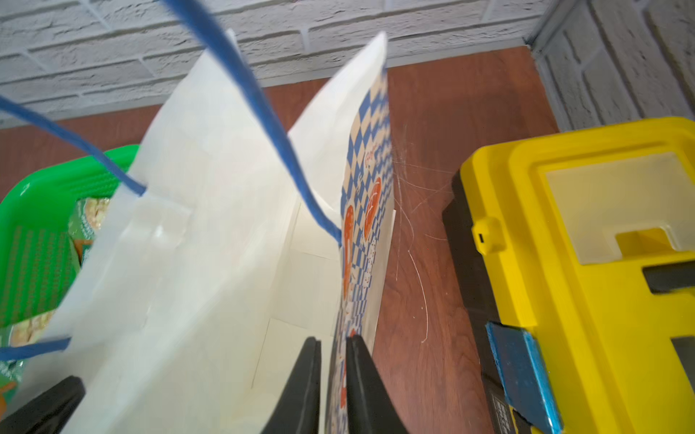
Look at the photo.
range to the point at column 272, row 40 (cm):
42.3
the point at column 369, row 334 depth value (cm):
32.4
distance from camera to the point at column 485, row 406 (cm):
30.1
